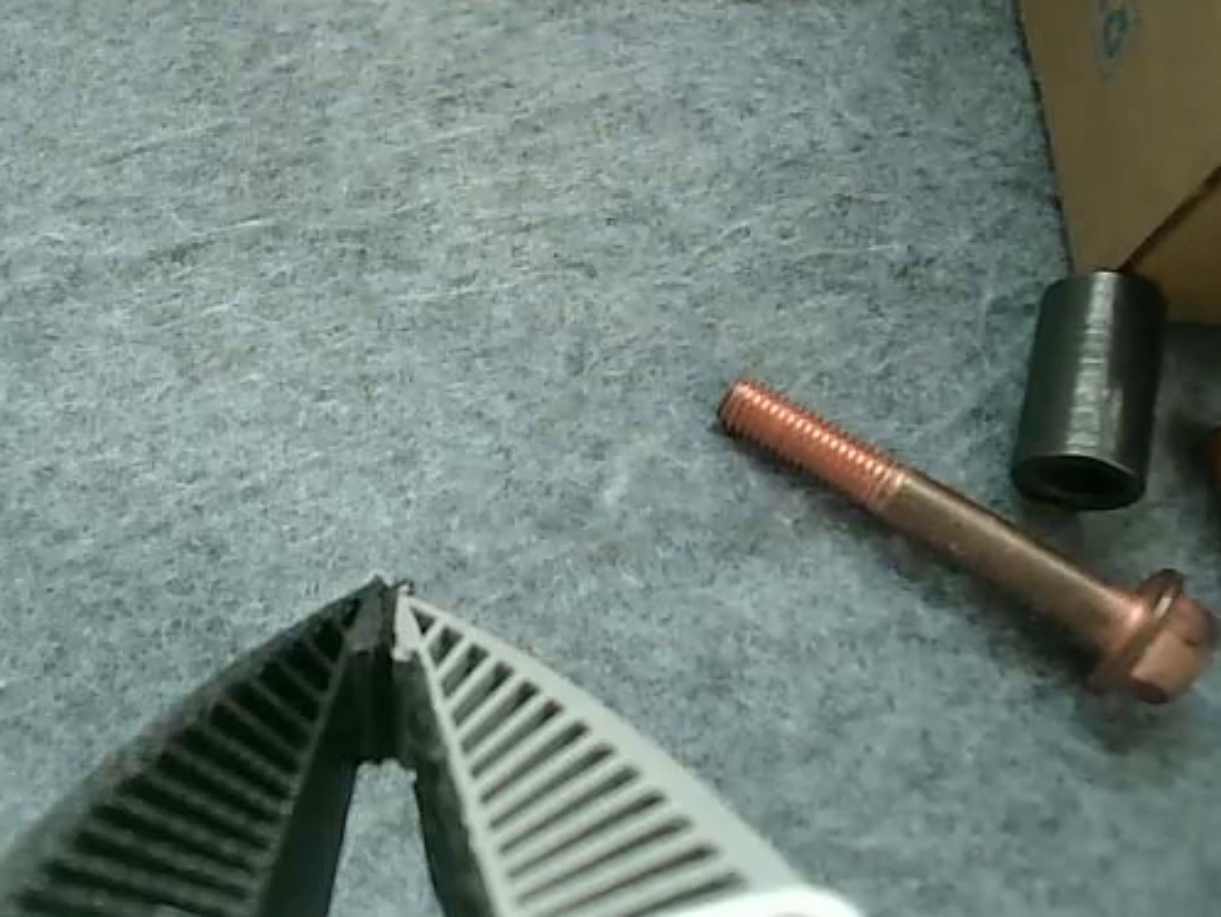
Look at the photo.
longest extent of the black sleeve: 4 centimeters.
the grey worktop depth (from camera): 20 centimeters.
sensor-to-cardboard box distance: 18 centimeters.
